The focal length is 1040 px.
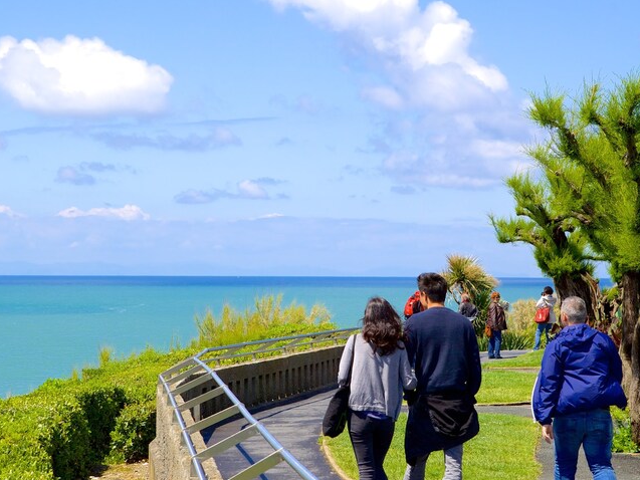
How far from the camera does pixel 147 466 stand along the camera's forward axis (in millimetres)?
14888

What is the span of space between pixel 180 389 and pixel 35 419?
6.29 ft

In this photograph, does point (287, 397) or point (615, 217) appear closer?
point (615, 217)

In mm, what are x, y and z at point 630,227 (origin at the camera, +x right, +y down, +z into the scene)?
(3136, -127, 10436)

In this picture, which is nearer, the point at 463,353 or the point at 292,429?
the point at 463,353

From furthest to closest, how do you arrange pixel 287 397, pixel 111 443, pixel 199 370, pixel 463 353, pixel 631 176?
pixel 287 397 → pixel 111 443 → pixel 199 370 → pixel 631 176 → pixel 463 353

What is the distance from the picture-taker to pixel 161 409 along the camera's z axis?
11.9 metres

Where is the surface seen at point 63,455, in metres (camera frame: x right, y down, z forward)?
(-3.02, 2.55, 12.29)

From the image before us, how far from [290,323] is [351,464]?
18056 mm

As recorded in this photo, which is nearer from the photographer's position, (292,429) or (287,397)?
(292,429)

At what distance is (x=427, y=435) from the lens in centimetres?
828

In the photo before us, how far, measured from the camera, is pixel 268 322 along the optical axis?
1270 inches

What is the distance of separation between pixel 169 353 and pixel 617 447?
14183 millimetres

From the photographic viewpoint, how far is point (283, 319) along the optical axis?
3268 cm

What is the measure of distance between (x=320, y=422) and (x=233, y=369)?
6.63 feet

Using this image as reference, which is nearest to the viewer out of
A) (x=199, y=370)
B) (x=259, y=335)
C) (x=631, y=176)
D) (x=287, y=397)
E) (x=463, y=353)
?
(x=463, y=353)

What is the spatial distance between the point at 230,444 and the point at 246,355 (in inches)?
488

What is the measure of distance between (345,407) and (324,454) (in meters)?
4.43

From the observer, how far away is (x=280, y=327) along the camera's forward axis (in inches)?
1122

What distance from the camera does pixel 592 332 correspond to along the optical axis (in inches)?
329

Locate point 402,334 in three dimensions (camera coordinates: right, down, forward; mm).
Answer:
(656, 756, 8242)

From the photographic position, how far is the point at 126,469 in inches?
583

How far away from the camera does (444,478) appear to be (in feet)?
27.2
